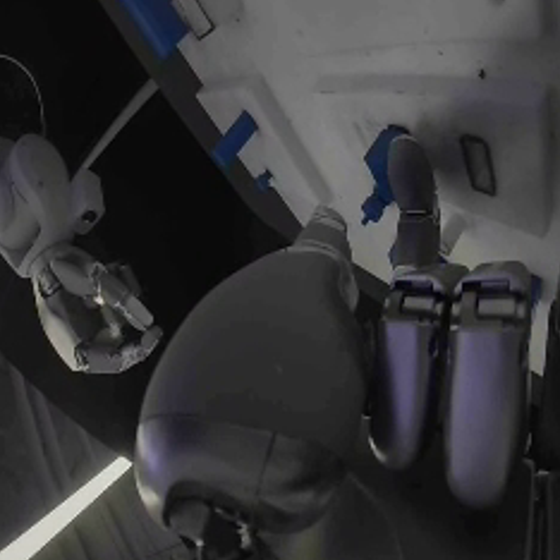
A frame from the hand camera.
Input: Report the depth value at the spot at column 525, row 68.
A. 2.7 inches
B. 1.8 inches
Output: A
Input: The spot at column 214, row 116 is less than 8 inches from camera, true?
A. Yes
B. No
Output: B
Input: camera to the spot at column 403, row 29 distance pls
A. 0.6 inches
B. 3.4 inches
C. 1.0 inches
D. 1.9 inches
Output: B
